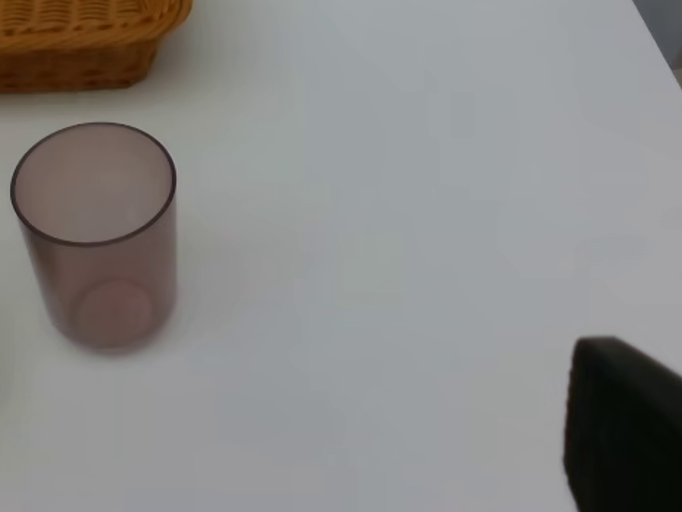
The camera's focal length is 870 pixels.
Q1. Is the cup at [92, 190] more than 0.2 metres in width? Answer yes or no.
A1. no

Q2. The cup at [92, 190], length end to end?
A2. 0.106 metres

